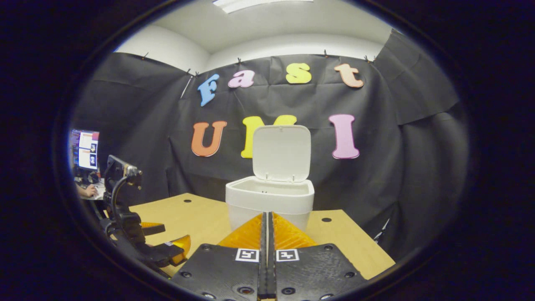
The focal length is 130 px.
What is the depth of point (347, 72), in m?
0.670
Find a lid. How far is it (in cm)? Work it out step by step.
Pixel: (281, 141)
Edge pixels: (252, 153), (310, 153)
Apparent size = 310 - 252 = 58 px
Actual size: about 19.8 cm
Distance = focal length * actual size / apparent size = 130 * 19.8 / 58 = 44.4 cm
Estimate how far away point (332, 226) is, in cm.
51.0
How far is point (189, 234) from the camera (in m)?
0.382
